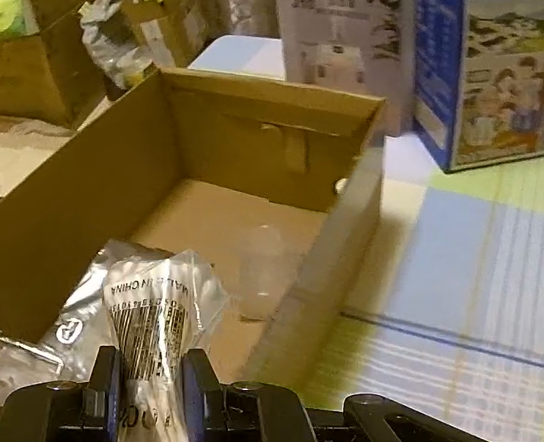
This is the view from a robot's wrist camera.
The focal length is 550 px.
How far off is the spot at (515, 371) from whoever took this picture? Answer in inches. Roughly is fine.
15 in

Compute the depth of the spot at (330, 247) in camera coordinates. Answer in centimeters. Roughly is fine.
33 cm

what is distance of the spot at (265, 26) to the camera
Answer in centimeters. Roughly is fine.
176 cm

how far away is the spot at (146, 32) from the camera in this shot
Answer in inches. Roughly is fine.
46 in

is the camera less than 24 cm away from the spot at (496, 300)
No

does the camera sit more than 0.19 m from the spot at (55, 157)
Yes

